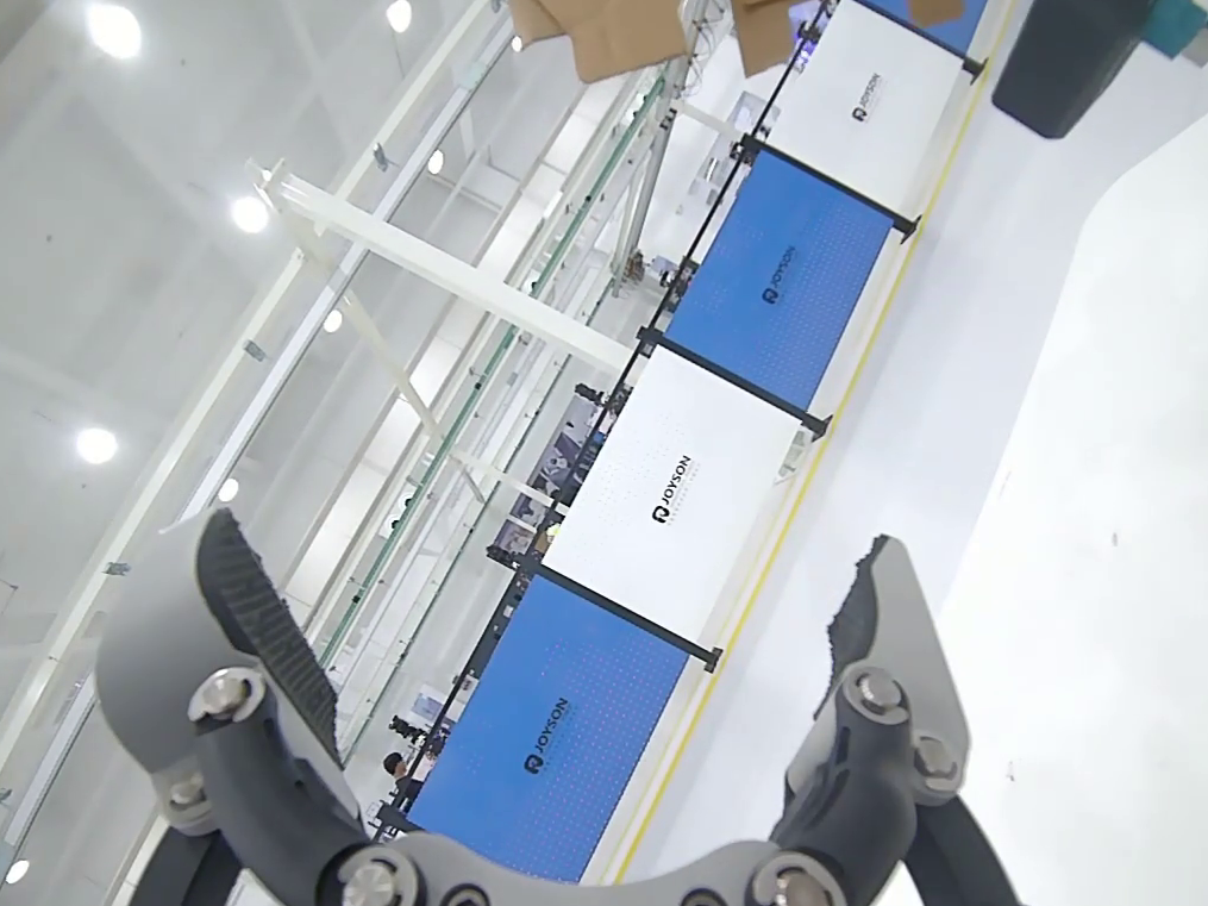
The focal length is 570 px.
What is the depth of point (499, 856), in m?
2.701
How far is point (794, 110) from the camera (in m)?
3.165
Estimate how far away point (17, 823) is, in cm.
370.7
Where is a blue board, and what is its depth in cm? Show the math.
Pixel: (527, 781)
Edges: (472, 697), (628, 778)
Size in pixels = sqrt((628 - 472)**2 + (778 - 697)**2) = 176 px
Physical size ~ 86.3 cm
Depth = focal length * physical size / size in pixels = 570 * 86.3 / 176 = 279.5 cm
